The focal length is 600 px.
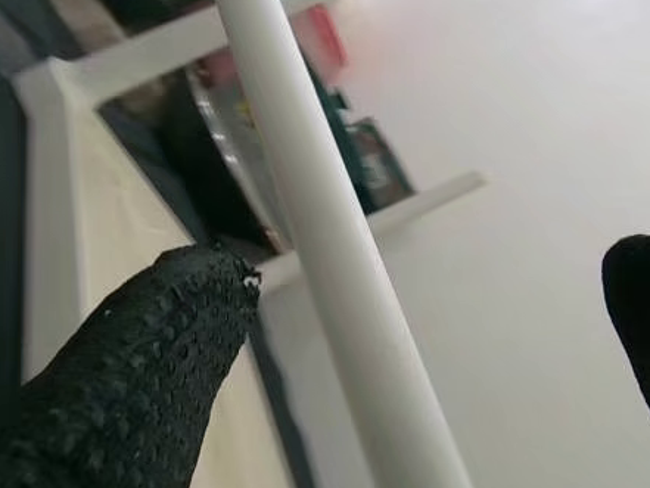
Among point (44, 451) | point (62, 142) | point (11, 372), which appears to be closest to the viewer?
point (44, 451)

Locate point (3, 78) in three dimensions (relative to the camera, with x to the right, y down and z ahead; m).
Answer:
(-0.247, -0.128, 0.474)

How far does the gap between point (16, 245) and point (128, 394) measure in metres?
0.361

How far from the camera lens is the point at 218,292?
0.091m

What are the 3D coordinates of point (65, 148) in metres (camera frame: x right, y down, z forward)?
(-0.197, -0.073, 0.468)

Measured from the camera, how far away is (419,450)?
109 millimetres

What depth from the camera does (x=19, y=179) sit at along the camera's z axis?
16.74 inches

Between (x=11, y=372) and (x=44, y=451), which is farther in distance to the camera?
(x=11, y=372)

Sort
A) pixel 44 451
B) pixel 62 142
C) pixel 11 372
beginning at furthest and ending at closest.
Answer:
1. pixel 62 142
2. pixel 11 372
3. pixel 44 451

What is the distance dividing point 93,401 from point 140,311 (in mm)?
14

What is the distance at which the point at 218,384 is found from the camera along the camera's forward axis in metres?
0.090

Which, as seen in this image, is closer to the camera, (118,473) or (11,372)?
(118,473)

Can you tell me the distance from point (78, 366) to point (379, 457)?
0.063 m

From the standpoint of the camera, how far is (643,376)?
0.087 meters

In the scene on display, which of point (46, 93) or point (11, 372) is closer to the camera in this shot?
point (11, 372)

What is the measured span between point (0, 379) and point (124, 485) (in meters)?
0.286

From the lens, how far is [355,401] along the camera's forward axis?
123mm

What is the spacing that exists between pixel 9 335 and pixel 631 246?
0.328 metres

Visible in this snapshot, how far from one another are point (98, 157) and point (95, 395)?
493 millimetres

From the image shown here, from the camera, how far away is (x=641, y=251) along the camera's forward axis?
0.091m

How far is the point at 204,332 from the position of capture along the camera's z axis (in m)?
0.084

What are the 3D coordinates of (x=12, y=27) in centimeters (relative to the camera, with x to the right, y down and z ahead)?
(-27.8, -19.4, 54.5)

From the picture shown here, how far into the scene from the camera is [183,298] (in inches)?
3.14
